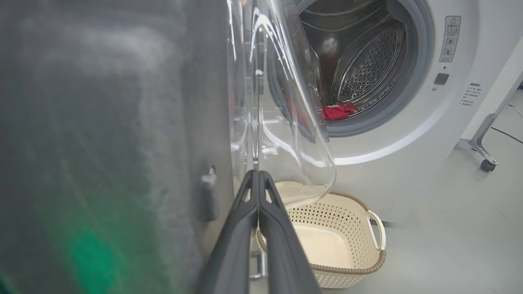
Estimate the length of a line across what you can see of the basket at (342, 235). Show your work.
Actual span: about 21.3 cm
Edges: (325, 196), (361, 278)
Apparent span = sqrt((361 - 325)^2 + (278 - 196)^2) = 90 px
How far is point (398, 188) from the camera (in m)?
0.527
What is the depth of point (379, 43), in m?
0.604
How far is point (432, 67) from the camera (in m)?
0.378
